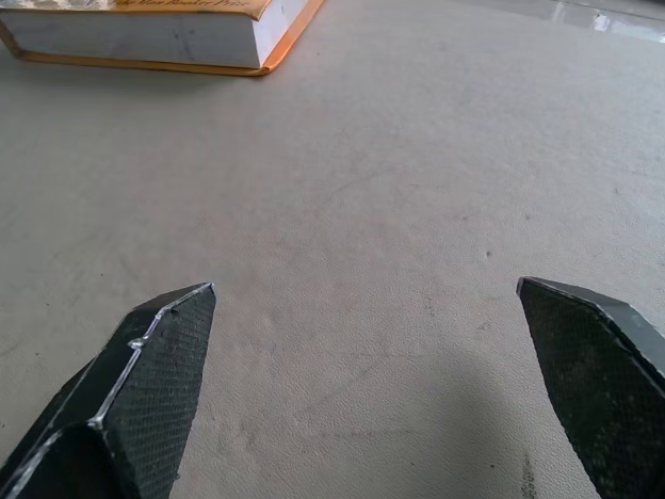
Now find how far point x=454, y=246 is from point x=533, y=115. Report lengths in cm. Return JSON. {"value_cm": 9.5}
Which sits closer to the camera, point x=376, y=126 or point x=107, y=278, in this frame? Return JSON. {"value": "point x=107, y=278"}
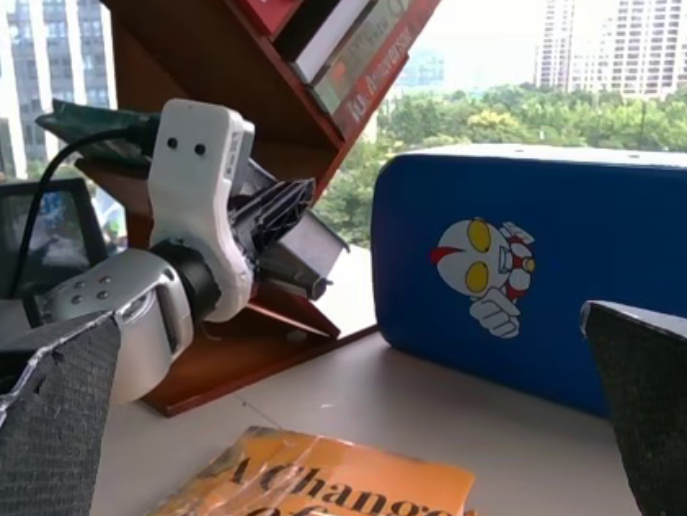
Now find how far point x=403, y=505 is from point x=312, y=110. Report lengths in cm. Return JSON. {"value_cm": 28.0}
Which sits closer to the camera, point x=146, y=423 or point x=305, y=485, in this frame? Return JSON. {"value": "point x=305, y=485"}
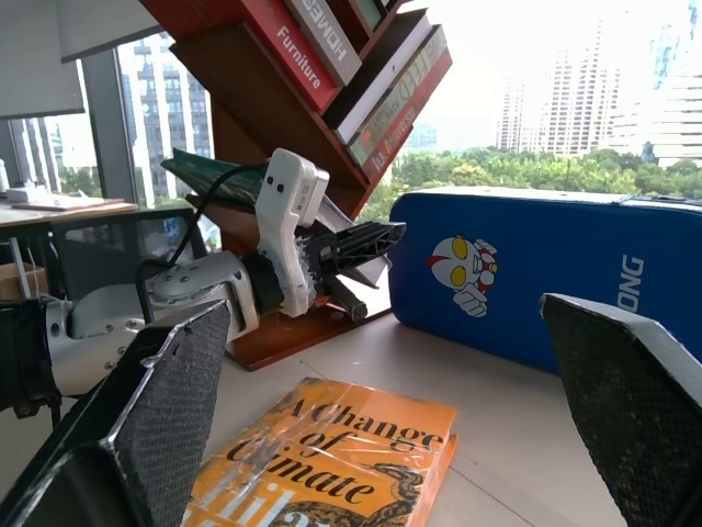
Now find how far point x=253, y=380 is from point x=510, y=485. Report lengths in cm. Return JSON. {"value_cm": 23.8}
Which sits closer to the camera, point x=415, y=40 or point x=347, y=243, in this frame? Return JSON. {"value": "point x=347, y=243"}
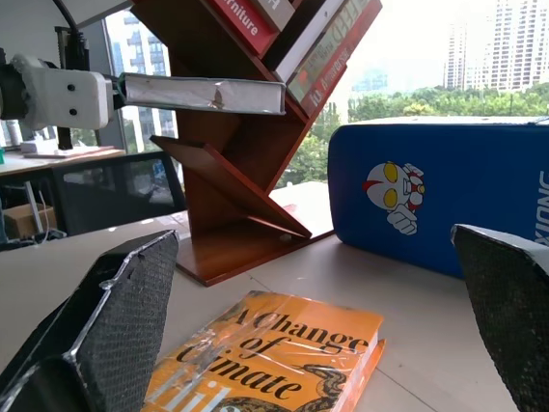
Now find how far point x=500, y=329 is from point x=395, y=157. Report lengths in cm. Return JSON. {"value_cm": 35.7}
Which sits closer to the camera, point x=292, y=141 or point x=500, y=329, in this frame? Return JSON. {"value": "point x=500, y=329"}
